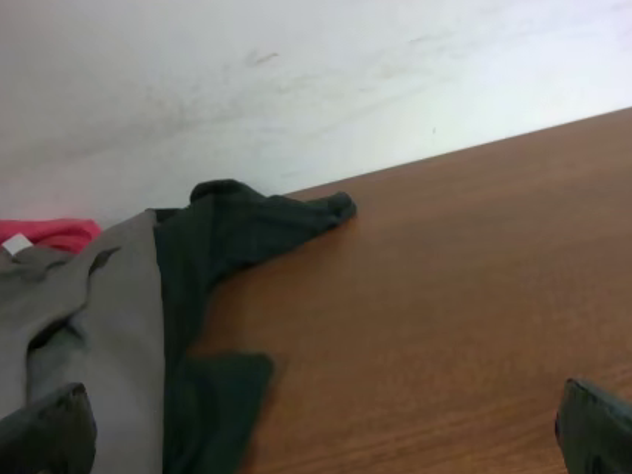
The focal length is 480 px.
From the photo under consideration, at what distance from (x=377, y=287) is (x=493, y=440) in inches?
6.68

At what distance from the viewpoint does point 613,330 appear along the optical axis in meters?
0.306

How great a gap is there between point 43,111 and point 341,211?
37.5cm

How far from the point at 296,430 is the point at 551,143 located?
450 mm

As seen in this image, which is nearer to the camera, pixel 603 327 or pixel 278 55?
pixel 603 327

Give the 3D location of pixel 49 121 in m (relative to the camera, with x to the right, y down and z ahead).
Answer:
(-0.319, -0.138, 0.579)

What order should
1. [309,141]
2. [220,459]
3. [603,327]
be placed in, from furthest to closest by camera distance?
[309,141] > [603,327] > [220,459]

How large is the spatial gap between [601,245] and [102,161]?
55.5 cm

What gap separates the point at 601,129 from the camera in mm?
557

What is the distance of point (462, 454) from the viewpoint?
26.1 centimetres

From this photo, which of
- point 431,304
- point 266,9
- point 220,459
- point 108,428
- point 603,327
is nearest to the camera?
point 108,428

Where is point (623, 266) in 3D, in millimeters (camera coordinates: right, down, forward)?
(232, 22, 352)

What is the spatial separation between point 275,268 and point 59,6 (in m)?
0.368

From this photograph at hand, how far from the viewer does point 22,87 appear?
1.834 ft

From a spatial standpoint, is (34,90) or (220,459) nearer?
(220,459)

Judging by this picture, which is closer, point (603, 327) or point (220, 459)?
point (220, 459)

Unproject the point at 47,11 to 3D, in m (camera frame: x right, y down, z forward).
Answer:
(-0.290, -0.245, 0.523)

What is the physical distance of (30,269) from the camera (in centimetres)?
47.9

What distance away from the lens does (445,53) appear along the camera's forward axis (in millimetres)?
555

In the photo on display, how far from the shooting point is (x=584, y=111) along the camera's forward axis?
0.594 metres

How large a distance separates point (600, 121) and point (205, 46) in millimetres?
479

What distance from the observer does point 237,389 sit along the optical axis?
12.81 inches

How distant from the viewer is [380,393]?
1.026ft
